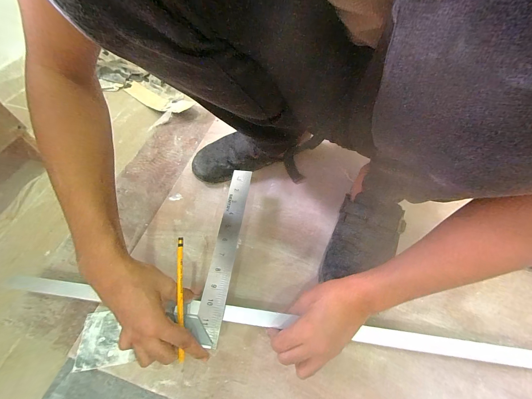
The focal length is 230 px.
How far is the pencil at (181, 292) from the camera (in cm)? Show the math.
Edge pixels: (180, 237), (180, 362)
Real size across the view ≈ 17.5 cm
Size in the image = 362 − 237 = 125 px
Distance = focal length × real size / size in the image = 230 × 17.5 / 125 = 32.2 cm
